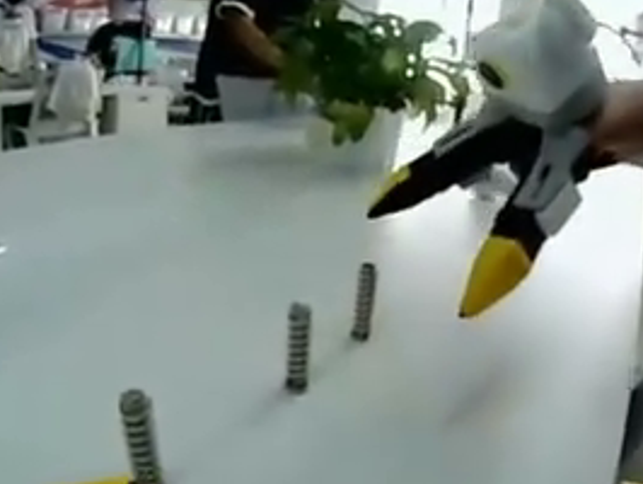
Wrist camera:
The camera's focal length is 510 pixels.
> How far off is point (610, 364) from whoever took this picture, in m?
Maybe 0.353 metres.
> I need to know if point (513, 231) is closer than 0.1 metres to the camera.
no
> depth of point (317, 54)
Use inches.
It's about 33.5 inches away.
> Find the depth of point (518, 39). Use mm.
Around 265 millimetres.
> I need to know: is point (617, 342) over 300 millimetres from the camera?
yes
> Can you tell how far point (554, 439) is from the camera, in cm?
Close to 27.1 centimetres.
